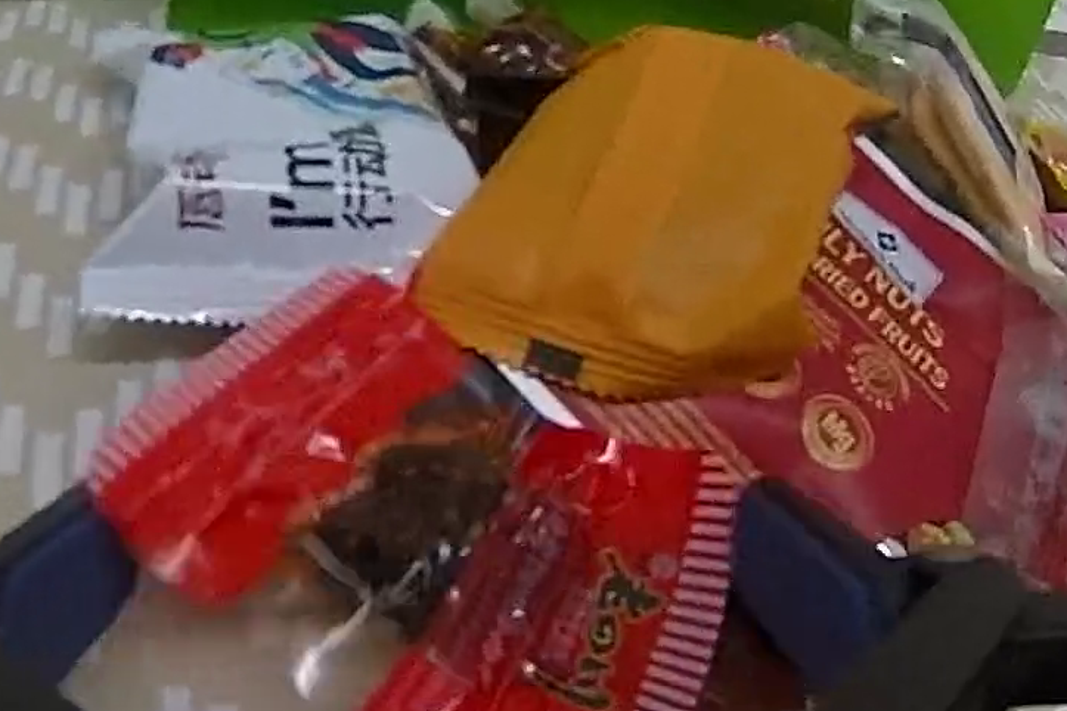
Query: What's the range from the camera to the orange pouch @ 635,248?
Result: Close to 182 millimetres.
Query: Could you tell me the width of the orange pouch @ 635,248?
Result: About 57 millimetres.
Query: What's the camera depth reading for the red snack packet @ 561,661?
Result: 131 millimetres.
